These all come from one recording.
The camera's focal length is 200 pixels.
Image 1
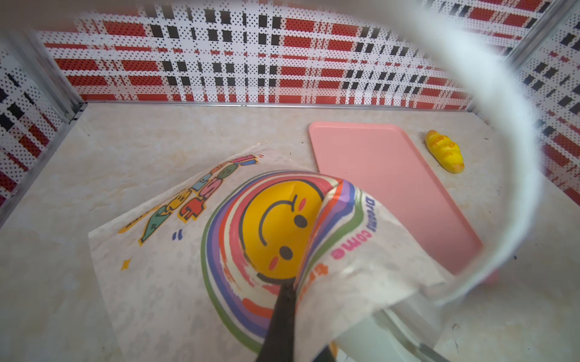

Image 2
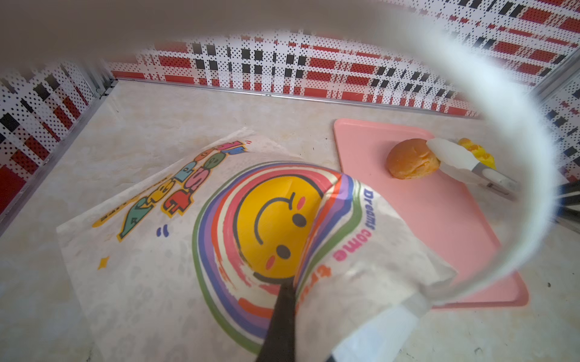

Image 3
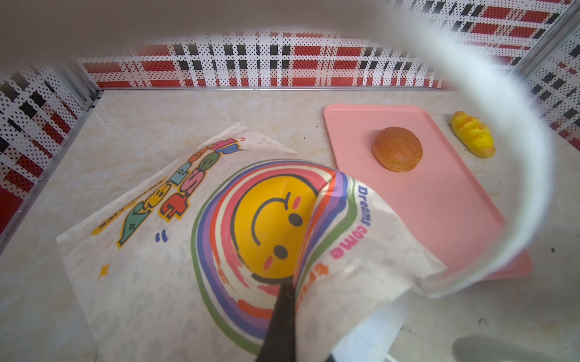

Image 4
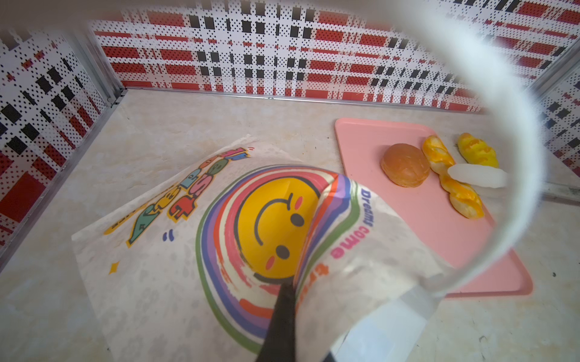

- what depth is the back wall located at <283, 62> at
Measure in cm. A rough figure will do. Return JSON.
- {"result_cm": 53}
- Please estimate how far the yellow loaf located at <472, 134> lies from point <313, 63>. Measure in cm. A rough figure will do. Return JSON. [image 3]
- {"result_cm": 41}
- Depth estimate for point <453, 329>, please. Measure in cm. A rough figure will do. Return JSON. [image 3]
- {"result_cm": 26}
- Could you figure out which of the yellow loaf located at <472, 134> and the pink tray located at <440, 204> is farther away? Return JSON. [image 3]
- {"result": "yellow loaf"}
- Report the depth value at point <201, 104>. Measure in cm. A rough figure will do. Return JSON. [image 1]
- {"result_cm": 52}
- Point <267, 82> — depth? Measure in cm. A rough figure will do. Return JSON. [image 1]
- {"result_cm": 56}
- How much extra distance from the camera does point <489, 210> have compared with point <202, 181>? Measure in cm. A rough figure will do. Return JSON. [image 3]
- {"result_cm": 19}
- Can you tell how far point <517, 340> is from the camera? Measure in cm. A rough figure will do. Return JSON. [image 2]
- {"result_cm": 29}
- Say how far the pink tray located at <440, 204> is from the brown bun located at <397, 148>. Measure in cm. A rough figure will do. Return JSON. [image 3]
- {"result_cm": 12}
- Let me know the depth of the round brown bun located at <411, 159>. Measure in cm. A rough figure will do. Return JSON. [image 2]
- {"result_cm": 39}
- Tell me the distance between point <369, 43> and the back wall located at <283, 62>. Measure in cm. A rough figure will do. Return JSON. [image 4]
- {"result_cm": 23}
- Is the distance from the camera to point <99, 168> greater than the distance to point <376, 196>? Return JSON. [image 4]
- {"result": true}
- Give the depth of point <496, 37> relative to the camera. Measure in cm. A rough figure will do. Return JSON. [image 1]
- {"result_cm": 57}
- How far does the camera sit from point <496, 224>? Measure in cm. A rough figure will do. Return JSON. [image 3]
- {"result_cm": 35}
